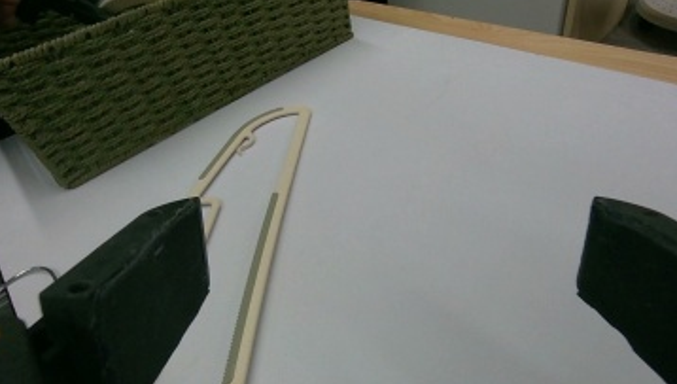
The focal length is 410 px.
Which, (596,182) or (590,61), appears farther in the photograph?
(590,61)

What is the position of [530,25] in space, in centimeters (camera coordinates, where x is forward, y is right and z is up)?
(140.0, 67.3, 58.3)

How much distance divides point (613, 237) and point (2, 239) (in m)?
0.43

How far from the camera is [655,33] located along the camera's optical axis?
5.097 ft

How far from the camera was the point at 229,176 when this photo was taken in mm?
362

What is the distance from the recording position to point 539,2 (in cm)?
133.9

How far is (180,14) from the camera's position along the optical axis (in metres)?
0.39

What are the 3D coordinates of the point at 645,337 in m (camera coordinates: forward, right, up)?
(0.075, 0.058, -0.028)

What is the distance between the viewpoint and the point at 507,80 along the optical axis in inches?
15.61

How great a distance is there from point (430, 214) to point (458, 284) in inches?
2.34

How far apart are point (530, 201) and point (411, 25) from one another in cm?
37.8

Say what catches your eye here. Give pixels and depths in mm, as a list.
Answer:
- basket wall (190, 46): 405 mm

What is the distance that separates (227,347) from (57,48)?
279 mm

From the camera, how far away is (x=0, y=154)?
468 millimetres

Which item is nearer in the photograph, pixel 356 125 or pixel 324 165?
pixel 324 165

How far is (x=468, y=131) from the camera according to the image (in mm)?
348

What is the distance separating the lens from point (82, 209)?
0.36 meters
